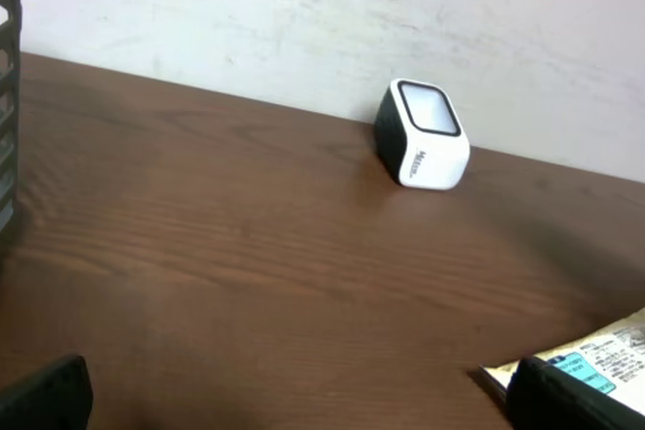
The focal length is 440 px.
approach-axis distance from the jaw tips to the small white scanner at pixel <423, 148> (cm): 40
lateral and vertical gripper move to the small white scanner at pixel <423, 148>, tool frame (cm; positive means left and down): (-14, 6)
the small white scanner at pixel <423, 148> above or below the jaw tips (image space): above
